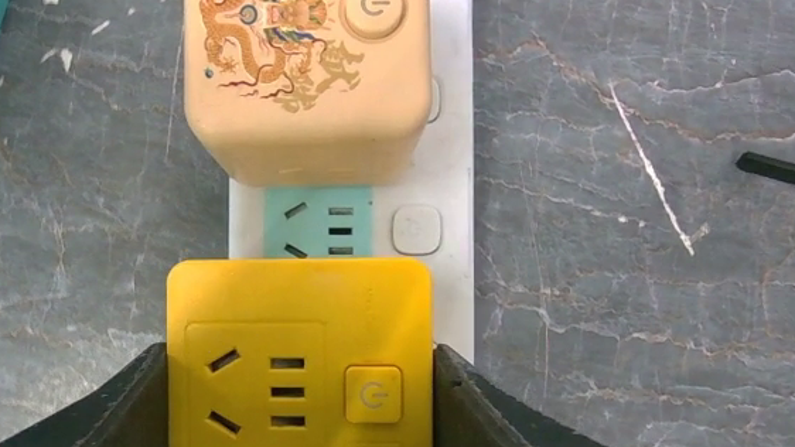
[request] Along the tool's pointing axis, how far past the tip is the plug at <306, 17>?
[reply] Approximately 0.051 meters.
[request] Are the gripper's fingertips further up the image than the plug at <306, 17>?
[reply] No.
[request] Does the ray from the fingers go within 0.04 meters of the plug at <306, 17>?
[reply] no
